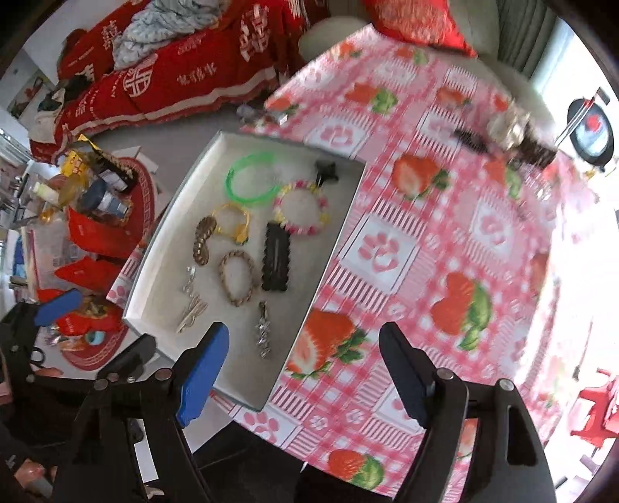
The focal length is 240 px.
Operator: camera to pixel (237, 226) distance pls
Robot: 275 mm.
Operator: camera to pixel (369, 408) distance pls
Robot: 222 mm.
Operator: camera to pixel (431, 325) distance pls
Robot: 233 mm.
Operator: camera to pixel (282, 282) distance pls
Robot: 249 mm.
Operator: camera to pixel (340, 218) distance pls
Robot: 266 mm.
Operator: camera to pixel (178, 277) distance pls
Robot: 273 mm.
